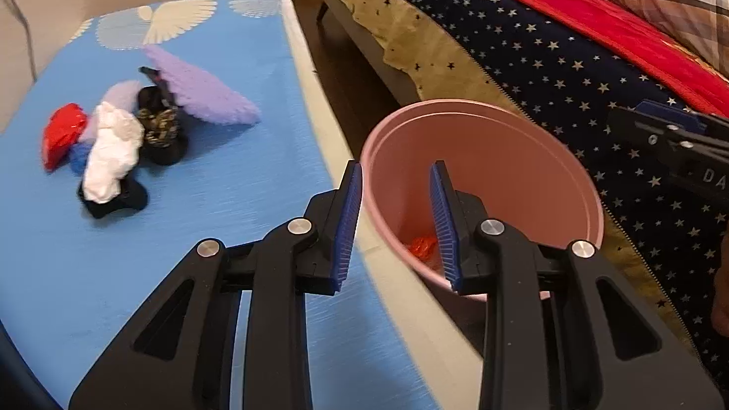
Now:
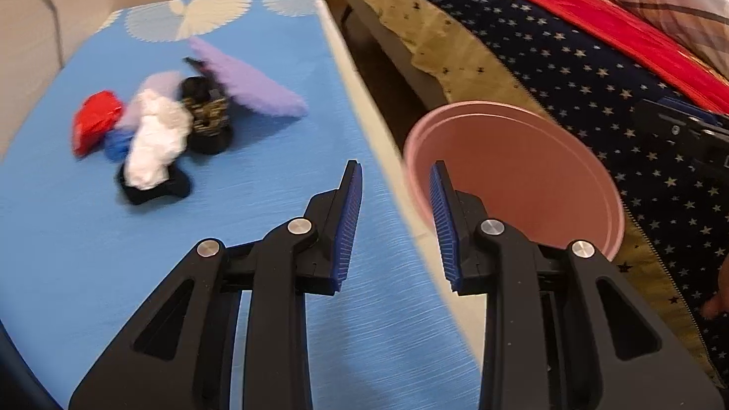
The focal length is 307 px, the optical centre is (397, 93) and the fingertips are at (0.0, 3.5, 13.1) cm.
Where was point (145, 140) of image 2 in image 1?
[100, 153]
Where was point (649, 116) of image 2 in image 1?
[625, 123]
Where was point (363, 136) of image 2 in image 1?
[315, 142]
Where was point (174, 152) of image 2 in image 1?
[128, 165]
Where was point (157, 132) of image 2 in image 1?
[112, 145]
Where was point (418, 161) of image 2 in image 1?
[375, 164]
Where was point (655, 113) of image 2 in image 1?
[632, 121]
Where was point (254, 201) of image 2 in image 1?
[207, 212]
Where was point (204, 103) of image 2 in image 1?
[156, 113]
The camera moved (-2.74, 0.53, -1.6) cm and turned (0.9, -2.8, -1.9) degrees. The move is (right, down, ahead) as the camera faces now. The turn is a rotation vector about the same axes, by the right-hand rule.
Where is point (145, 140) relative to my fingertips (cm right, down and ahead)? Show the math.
Match in image 1: (100, 153)
Lens distortion: too large to triangulate
Depth ~ 16.9 cm
Right of the camera ~ -18.7 cm
Down from the camera ~ 3.5 cm
From the fingertips = (right, down, depth) - fingertips = (-18.7, 3.5, 16.9) - (0.0, 3.5, 13.1) = (-18.7, 0.0, 3.8) cm
Between the fingers? no
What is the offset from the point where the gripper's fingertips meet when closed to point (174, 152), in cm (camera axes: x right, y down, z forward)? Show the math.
Match in image 1: (128, 165)
Lens distortion: too large to triangulate
Depth ~ 18.3 cm
Right of the camera ~ -16.8 cm
Down from the camera ~ 4.4 cm
From the fingertips = (right, down, depth) - fingertips = (-16.8, 4.4, 18.3) - (0.0, 3.5, 13.1) = (-16.8, 0.9, 5.2) cm
Between the fingers? no
